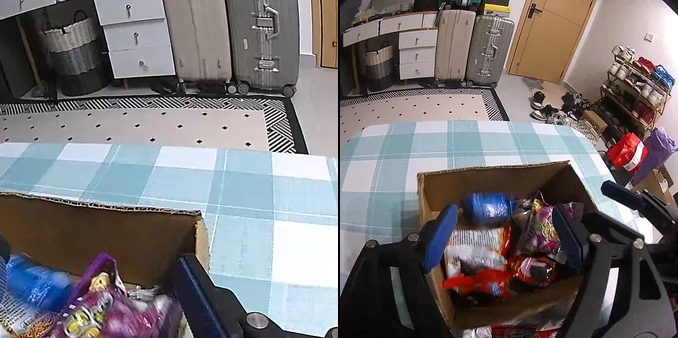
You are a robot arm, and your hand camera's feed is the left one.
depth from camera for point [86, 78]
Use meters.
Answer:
Point [86, 78] sits about 1.901 m away.
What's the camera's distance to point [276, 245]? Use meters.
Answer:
The depth is 0.281 m.
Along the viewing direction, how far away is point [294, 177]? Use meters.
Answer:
It's roughly 0.355 m from the lens.
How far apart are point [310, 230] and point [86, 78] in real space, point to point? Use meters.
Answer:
About 1.857 m apart.
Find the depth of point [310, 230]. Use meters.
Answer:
0.290 m.
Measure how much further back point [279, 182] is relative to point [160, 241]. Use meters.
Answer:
Close to 0.152 m.
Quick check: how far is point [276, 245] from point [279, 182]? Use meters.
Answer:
roughly 0.092 m
